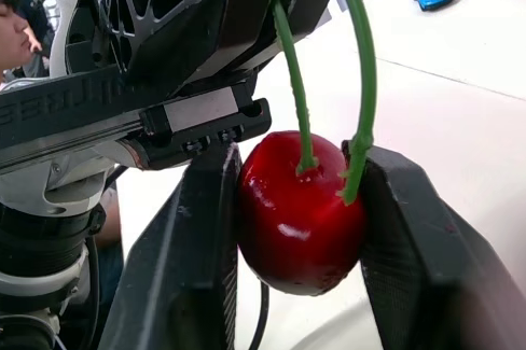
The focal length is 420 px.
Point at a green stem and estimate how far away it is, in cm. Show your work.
Position in the image: (309, 163)
Edge pixels: (283, 8), (307, 170)
Apparent size = sqrt((307 - 283)^2 + (170 - 8)^2) = 164 px
Physical size: about 2.9 cm
Distance = focal length * physical size / apparent size = 420 * 2.9 / 164 = 7.4 cm
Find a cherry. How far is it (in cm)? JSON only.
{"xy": [300, 234], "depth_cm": 7.2}
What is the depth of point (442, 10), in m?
0.56
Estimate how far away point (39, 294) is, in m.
0.24
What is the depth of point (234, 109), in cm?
11.4
